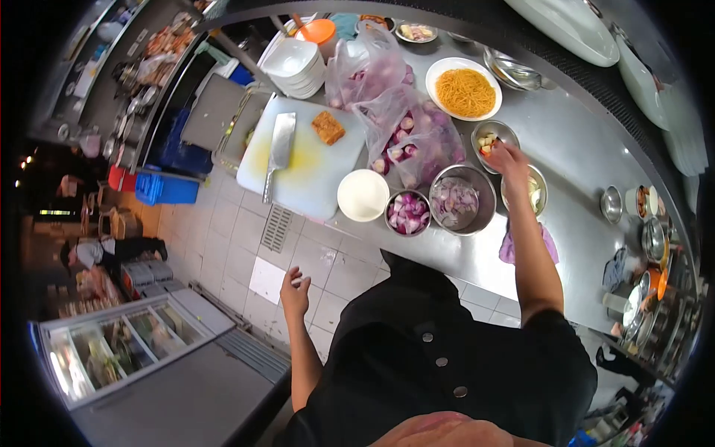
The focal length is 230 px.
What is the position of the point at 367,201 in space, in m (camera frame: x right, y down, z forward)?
(0.002, -0.069, 0.649)

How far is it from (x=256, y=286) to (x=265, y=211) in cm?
63.3

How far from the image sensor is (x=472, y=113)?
23.22 inches

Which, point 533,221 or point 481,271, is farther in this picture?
point 481,271

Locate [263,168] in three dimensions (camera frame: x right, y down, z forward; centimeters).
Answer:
(-33.5, -18.7, 67.4)

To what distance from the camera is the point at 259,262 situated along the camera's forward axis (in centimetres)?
171.4

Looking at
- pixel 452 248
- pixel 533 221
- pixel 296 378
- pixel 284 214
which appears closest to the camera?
pixel 533 221

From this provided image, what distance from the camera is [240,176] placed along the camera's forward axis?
0.707 m

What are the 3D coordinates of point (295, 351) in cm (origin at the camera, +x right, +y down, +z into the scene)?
(-16.5, 29.4, 46.0)

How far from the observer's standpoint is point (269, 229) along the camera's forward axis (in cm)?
171.6

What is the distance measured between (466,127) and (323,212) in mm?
514

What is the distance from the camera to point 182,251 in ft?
6.146

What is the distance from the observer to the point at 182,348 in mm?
1011

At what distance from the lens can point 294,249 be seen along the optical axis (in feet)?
5.478

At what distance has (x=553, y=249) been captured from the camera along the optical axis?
594 mm

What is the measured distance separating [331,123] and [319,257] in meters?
1.190

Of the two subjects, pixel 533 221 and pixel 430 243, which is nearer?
pixel 533 221

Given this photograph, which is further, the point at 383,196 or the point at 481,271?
the point at 481,271

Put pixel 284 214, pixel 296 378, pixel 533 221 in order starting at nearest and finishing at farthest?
pixel 533 221 < pixel 296 378 < pixel 284 214

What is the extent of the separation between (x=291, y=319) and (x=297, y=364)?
0.114 meters

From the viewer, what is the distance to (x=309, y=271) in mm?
1662

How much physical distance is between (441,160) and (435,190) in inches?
3.82

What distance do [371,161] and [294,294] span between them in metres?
0.413
